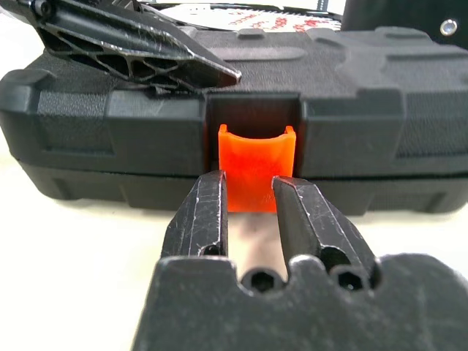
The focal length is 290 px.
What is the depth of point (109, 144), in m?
0.115
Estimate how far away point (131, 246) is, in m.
0.130
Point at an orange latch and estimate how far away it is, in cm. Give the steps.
Location: (251, 162)
Edges: (219, 167), (292, 169)
Apparent size = √((292 − 219)² + (169 − 167)²) = 73 px
Physical size ≈ 2.8 cm
Distance from the camera = focal length × physical size ÷ apparent size = 290 × 2.8 ÷ 73 = 11.1 cm
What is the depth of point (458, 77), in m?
0.114
